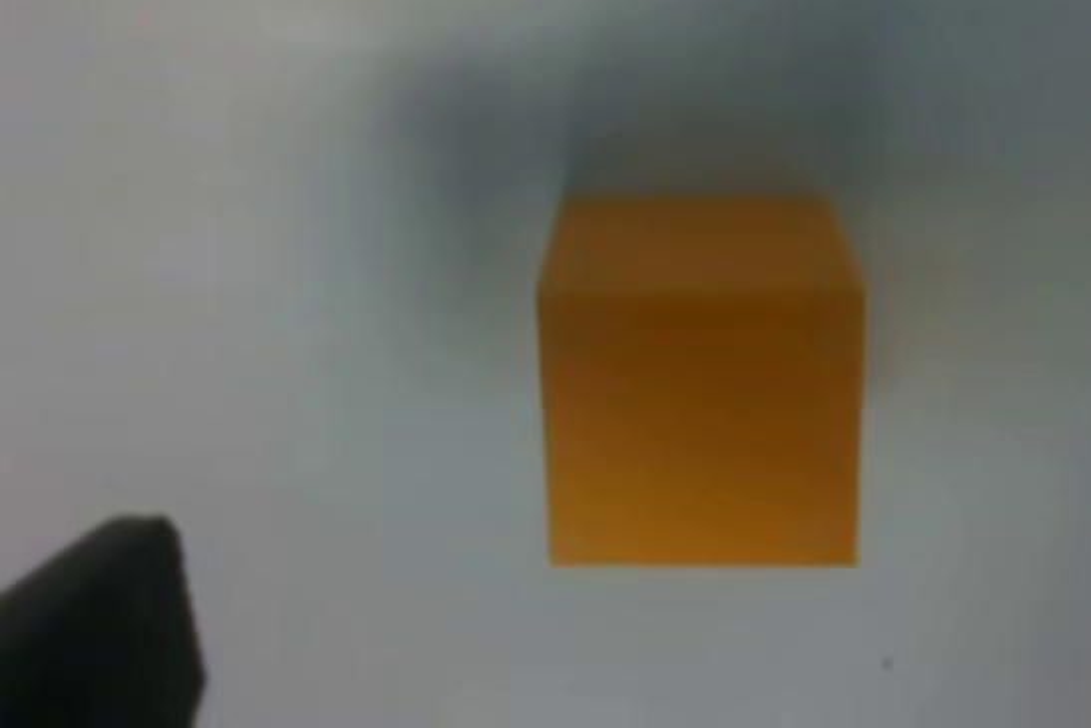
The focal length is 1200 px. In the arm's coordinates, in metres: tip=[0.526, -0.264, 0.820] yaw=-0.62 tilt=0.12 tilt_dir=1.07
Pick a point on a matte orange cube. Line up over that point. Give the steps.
Matte orange cube: at (701, 379)
Where the gripper would land: (674, 436)
Offset right in the image ≈ 0.003 m
Offset up in the image ≈ 0.008 m
Image right, in the arm's axes = (cos(yaw), sin(yaw)) = (cos(-0.62), sin(-0.62)) = (0.814, -0.581)
Image up, in the arm's axes = (-sin(yaw), cos(yaw)) = (0.581, 0.814)
Move = offset right · image right + offset up · image up = 0.003 · (0.814, -0.581) + 0.008 · (0.581, 0.814) = (0.007, 0.005) m
Target = tip + move = (0.526, -0.264) + (0.007, 0.005) = (0.533, -0.259) m
Length of the move = √(0.007² + 0.005²) = 0.009 m
Lined up before the move (within 0.02 m)? 0.009 < 0.02, so yes
